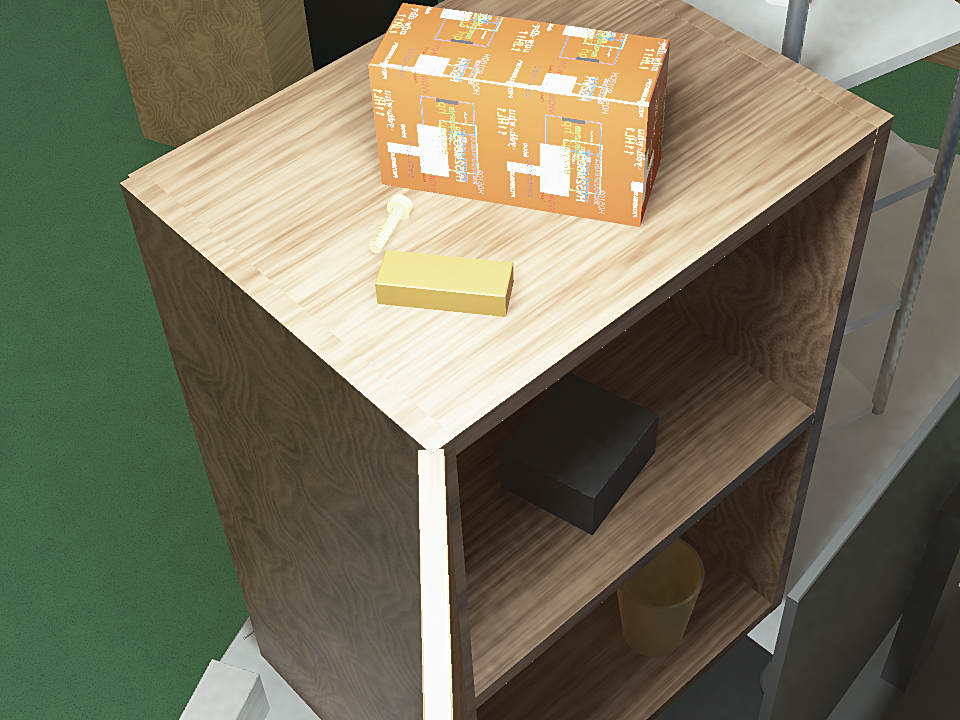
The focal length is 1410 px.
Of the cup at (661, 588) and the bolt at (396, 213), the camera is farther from the cup.
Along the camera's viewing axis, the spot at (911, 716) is one hundred thirty centimetres out.
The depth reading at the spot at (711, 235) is eighty-seven centimetres.
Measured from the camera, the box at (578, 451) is one hundred seven centimetres away.
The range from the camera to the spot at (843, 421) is one hundred fifty-three centimetres.
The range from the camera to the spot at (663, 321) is one hundred twenty-three centimetres.
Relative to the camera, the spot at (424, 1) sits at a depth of three hundred twenty-eight centimetres.
